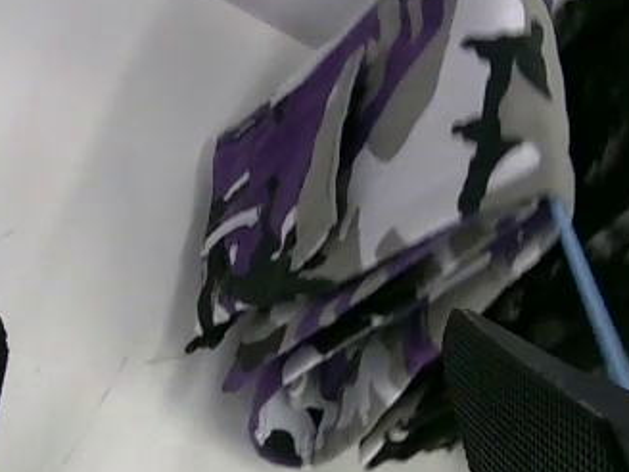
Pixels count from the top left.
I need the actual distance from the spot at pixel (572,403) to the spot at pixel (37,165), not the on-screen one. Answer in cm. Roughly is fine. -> 49
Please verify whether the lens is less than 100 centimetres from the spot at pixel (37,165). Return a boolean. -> True
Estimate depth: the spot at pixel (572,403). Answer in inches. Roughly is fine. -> 4
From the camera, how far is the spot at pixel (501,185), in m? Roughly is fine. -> 0.29
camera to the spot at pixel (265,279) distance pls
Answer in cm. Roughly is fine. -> 41
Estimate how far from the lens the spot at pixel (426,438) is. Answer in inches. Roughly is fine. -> 16
